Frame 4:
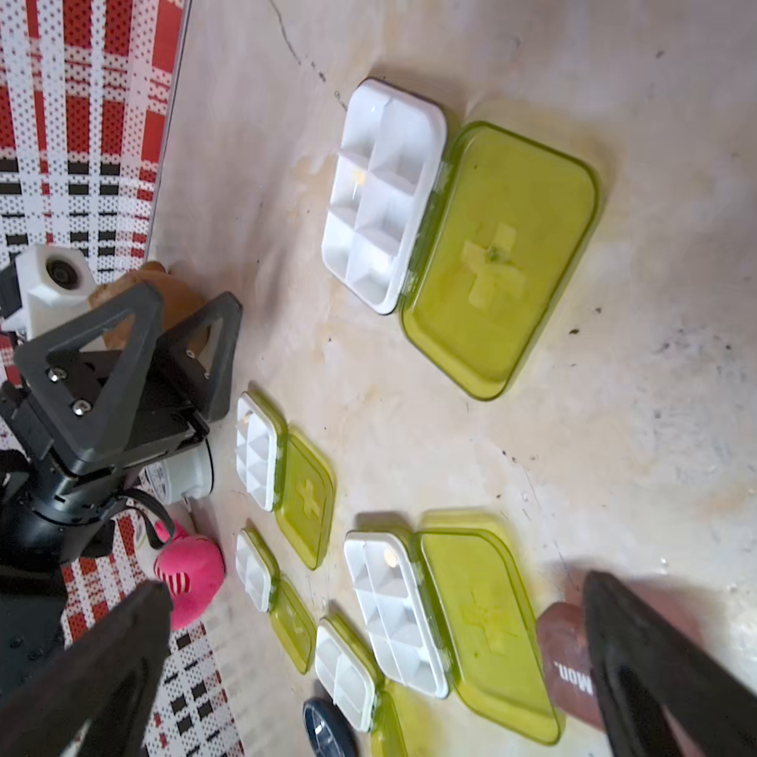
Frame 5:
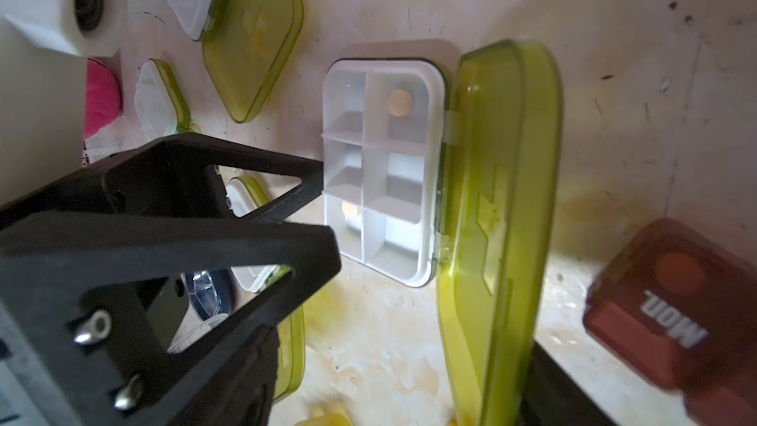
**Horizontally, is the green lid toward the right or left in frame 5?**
left

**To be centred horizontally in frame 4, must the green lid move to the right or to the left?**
left

